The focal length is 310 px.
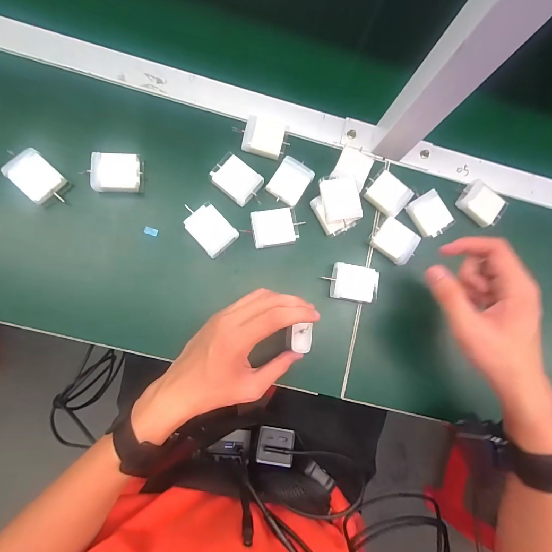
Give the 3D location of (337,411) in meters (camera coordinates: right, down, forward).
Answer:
(0.096, 0.210, 0.487)

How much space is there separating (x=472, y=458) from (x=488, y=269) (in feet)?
0.637

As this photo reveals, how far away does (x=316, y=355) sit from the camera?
365 millimetres

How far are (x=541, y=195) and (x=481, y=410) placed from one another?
0.963ft

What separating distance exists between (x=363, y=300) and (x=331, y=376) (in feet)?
0.312

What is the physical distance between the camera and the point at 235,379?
0.957 ft

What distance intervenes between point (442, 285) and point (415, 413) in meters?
0.186

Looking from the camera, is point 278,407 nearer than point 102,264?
No

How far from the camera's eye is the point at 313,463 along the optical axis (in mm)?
409

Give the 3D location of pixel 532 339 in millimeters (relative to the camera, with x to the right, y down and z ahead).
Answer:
(220, 55, 270)

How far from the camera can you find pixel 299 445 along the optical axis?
0.450 metres

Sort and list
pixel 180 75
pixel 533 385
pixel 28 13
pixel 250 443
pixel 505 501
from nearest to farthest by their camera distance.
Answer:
pixel 533 385, pixel 505 501, pixel 180 75, pixel 250 443, pixel 28 13

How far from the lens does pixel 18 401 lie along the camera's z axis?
104.6cm

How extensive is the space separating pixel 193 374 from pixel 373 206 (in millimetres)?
280

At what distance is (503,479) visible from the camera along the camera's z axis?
30.4 cm

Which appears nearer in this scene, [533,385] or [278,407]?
[533,385]

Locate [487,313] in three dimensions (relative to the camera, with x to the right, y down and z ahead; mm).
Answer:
(187, 33, 278)

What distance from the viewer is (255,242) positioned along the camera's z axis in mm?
355

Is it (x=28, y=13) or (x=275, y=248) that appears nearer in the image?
(x=275, y=248)

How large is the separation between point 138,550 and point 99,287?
0.263 meters

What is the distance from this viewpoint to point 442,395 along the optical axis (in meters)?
0.371

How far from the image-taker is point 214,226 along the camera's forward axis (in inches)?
13.86

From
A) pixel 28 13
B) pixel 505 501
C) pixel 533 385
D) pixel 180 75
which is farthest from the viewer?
pixel 28 13
